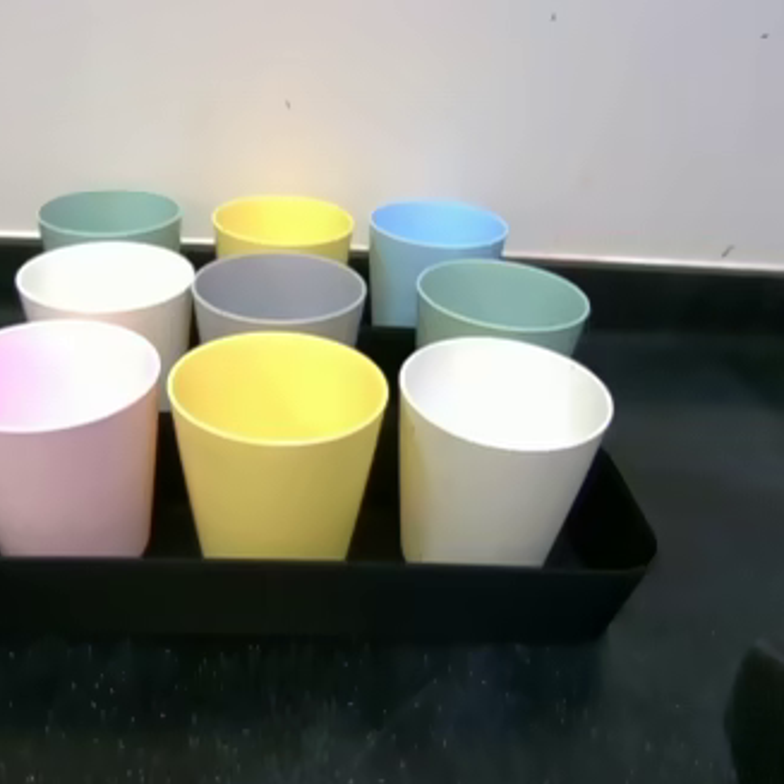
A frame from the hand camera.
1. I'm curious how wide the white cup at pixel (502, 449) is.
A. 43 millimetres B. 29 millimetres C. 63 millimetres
C
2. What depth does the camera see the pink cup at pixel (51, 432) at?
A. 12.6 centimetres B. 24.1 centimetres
B
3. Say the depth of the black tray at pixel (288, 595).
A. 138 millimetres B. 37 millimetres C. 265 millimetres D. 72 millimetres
C
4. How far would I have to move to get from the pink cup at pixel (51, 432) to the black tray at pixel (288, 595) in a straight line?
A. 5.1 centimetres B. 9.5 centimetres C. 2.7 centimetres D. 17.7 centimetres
B
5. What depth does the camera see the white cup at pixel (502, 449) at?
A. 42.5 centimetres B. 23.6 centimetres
B
